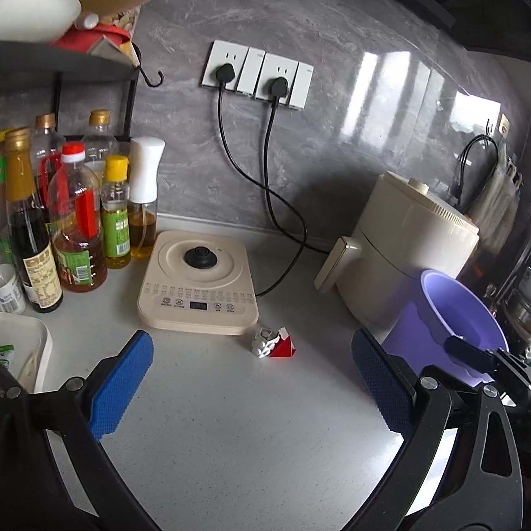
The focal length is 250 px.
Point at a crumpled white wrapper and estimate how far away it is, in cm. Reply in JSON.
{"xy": [262, 345], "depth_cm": 30.8}
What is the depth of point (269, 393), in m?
0.282
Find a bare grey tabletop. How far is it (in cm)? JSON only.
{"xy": [235, 441], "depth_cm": 22.1}
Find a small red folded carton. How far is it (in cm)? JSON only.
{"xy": [284, 349], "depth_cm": 32.2}
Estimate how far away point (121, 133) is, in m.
0.347
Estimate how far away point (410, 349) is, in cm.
25.5
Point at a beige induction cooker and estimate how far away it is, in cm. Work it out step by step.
Position in the image: (198, 280)
Endpoints: (143, 277), (254, 288)
Size in pixels = sqrt((254 - 143)**2 + (288 - 277)**2) = 112 px
Real size ~ 17.2 cm
Depth = focal length * real size / size in pixels = 250 * 17.2 / 112 = 38.4 cm
